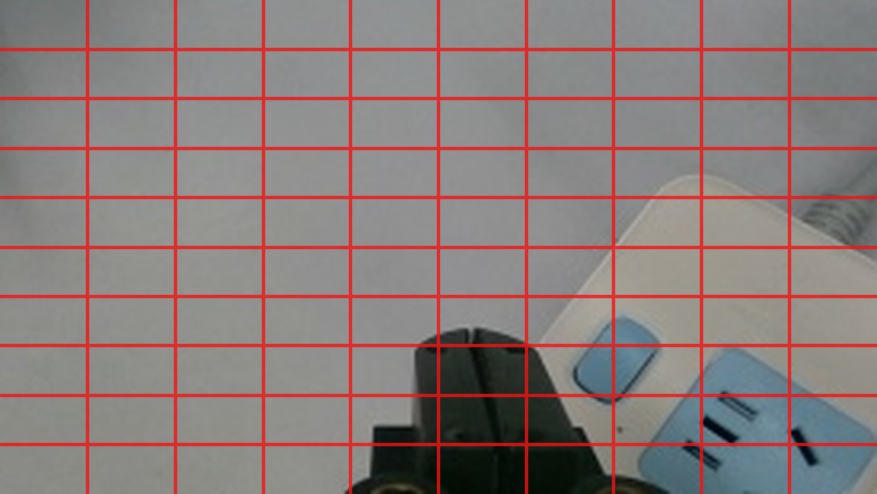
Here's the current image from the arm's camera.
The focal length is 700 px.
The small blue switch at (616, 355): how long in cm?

~1.9 centimetres

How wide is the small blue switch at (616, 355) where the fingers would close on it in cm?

~1.2 centimetres

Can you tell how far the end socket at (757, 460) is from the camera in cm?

~13.6 centimetres

